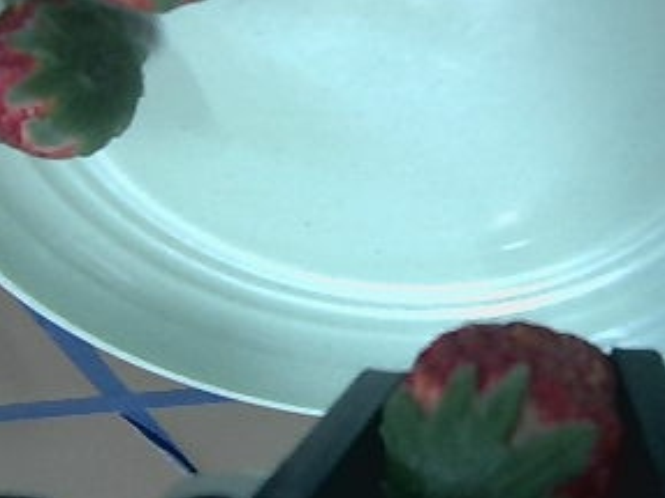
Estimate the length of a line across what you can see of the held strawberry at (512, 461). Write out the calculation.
Actual size: about 2.9 cm
Opposite edges: (386, 472), (626, 452)
Apparent size = sqrt((626 - 386)^2 + (472 - 452)^2) = 241 px
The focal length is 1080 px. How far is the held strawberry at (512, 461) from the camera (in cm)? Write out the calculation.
Depth = focal length * actual size / apparent size = 1080 * 2.9 / 241 = 13.0 cm
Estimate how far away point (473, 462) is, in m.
0.12
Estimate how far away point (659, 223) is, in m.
0.25
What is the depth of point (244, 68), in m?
0.22
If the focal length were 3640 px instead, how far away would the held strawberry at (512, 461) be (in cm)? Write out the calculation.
Depth = focal length * actual size / apparent size = 3640 * 2.9 / 241 = 43.8 cm
